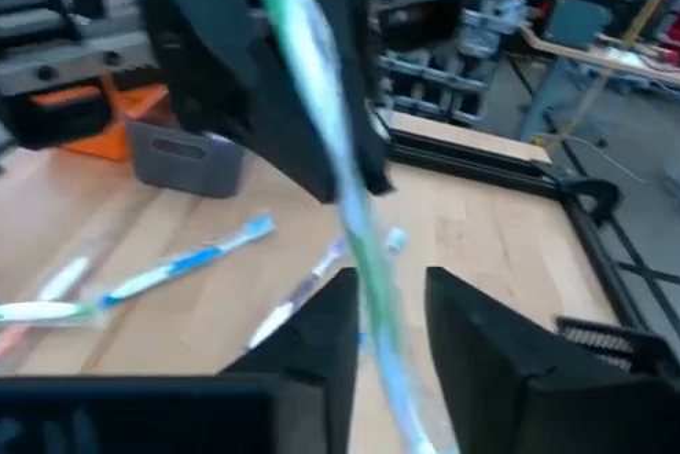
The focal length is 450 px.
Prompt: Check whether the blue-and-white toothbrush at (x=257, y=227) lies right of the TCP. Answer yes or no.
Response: no

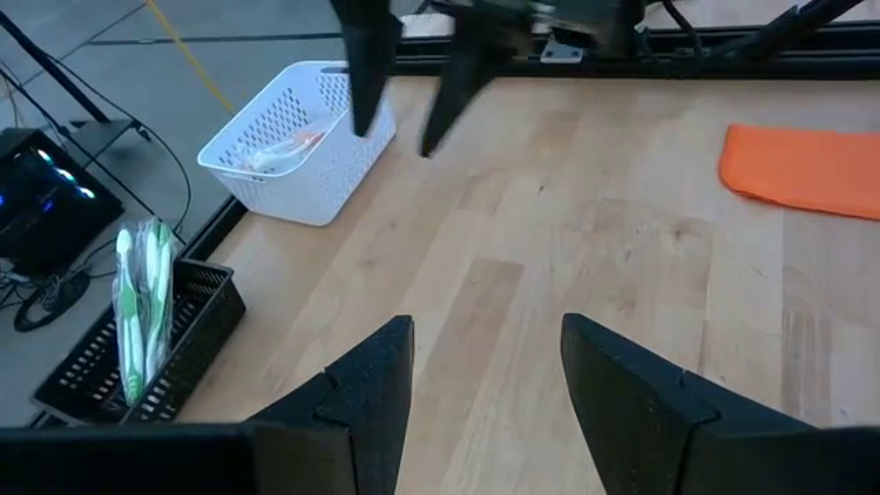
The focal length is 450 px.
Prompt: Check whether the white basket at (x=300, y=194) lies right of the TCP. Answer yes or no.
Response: no

